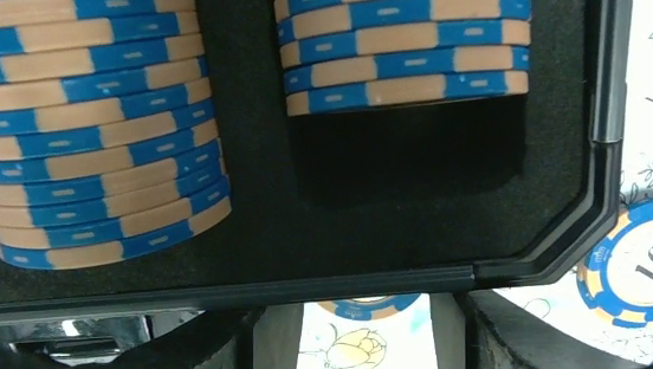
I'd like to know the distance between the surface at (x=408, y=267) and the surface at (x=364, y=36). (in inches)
1.8 in
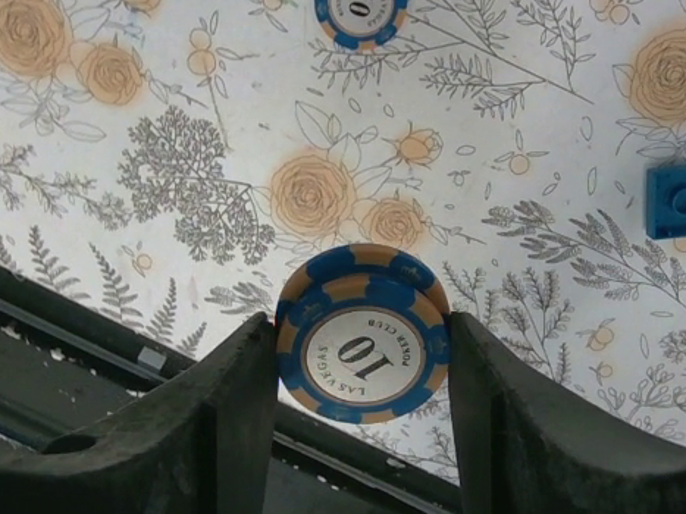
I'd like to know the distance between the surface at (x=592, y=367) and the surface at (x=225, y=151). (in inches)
8.4 in
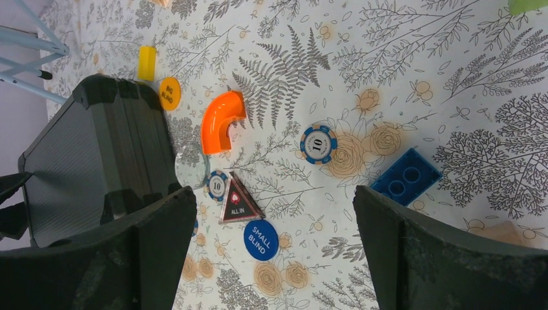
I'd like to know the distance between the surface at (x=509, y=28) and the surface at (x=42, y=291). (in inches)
11.0 in
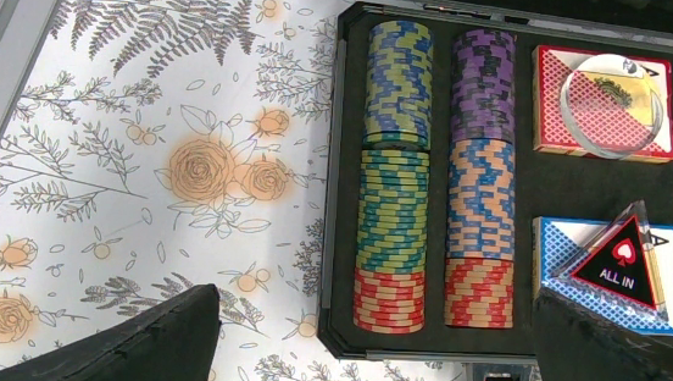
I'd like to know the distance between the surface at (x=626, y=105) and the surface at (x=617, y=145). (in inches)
1.1 in
